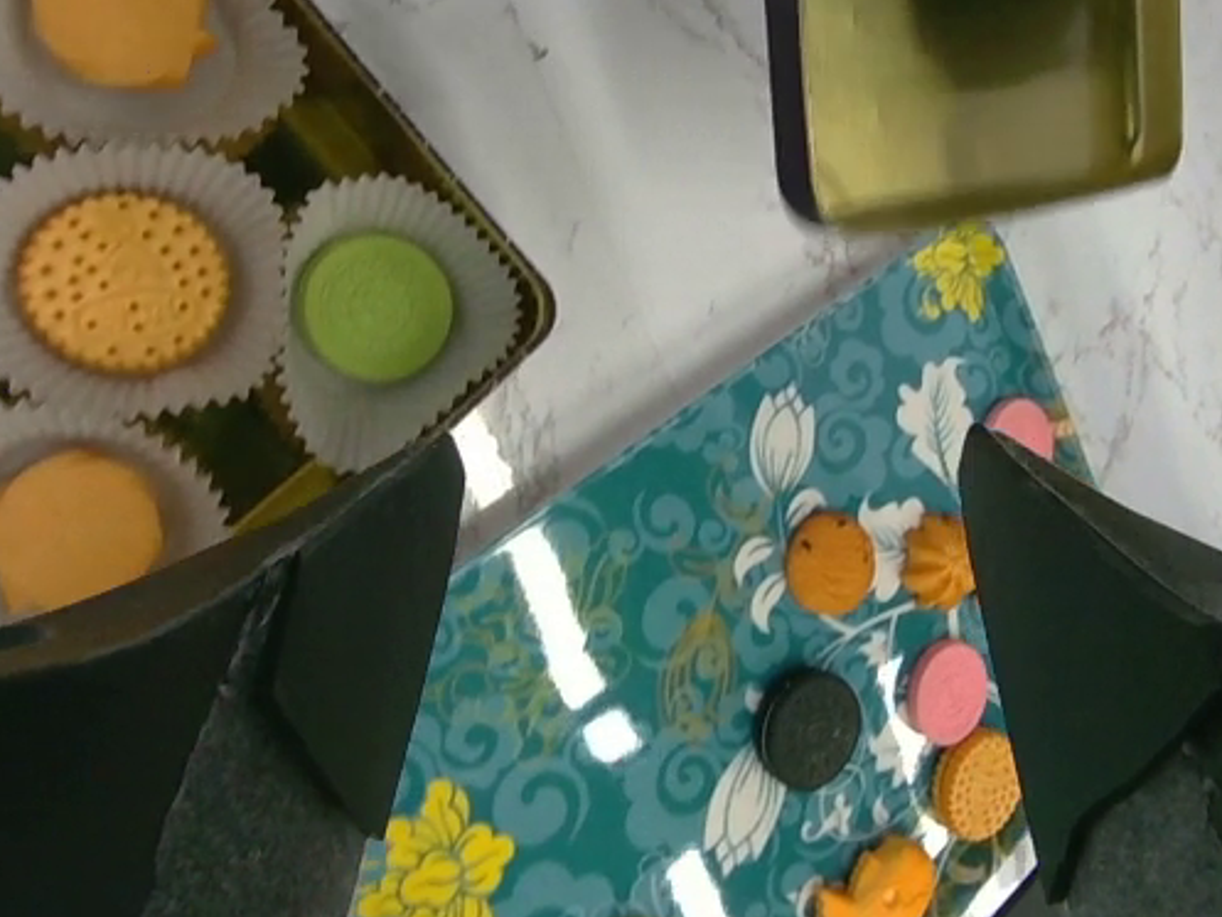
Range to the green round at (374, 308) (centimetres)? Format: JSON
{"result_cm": 28.9}
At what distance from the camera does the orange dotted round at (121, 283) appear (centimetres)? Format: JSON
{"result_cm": 25.2}
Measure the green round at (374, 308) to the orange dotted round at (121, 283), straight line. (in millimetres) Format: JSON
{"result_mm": 66}
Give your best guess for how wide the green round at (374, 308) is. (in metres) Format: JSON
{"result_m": 0.045}
